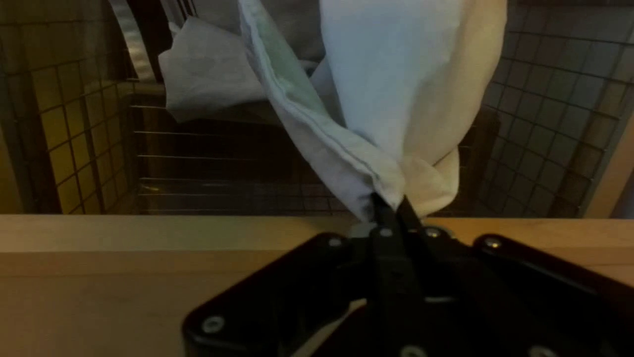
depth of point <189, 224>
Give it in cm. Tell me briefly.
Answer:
Point <189, 224> lies at roughly 20.0 centimetres from the camera.
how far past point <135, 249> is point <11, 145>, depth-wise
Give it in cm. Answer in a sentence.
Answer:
Relative to the camera, point <11, 145> is deeper than point <135, 249> by 9.2 centimetres.
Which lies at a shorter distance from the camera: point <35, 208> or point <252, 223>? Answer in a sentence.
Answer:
When point <35, 208> and point <252, 223> are compared by distance to the camera, the closer is point <252, 223>.
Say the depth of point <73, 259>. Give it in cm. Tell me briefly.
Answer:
Point <73, 259> sits 17.5 centimetres from the camera.
